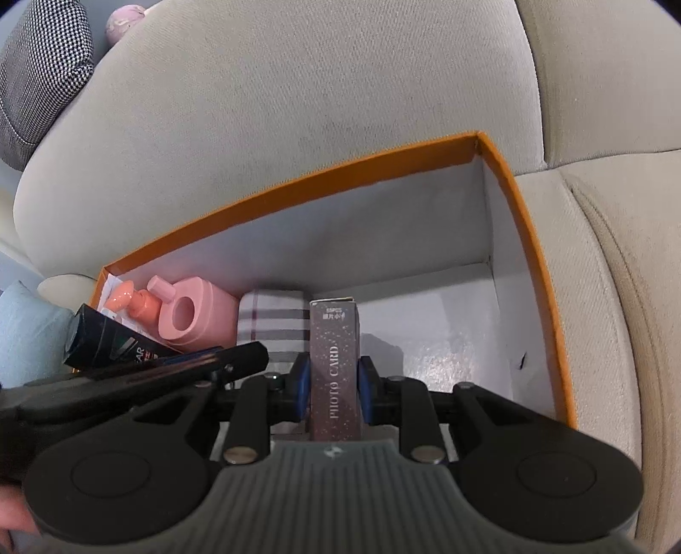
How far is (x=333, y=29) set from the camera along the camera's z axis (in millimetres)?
194

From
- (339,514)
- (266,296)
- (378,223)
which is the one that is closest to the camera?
(339,514)

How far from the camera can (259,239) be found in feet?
0.601

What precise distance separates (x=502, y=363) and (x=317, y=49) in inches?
10.95

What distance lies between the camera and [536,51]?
0.564 feet

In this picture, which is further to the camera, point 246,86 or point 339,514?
point 246,86

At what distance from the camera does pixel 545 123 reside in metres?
0.222

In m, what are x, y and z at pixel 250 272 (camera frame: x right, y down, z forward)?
(-0.066, -0.012, 0.219)

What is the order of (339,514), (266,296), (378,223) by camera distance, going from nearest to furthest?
(339,514) < (378,223) < (266,296)

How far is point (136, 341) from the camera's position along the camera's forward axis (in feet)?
0.574

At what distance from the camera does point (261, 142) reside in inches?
11.19

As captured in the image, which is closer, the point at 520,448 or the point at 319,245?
the point at 520,448

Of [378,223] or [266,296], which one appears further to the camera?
[266,296]

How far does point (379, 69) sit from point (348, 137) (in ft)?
0.240

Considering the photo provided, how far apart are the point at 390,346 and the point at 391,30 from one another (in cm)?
24.8

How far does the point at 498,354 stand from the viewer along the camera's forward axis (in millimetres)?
181

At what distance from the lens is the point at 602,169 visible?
22.5cm

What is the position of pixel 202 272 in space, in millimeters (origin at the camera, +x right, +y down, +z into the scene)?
(-105, -13, 218)

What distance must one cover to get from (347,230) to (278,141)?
0.555 ft

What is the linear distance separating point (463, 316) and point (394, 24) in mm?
234

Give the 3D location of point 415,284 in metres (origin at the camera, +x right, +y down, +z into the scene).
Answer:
(0.051, -0.004, 0.221)

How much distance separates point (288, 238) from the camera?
0.595 ft

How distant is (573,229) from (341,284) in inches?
8.19
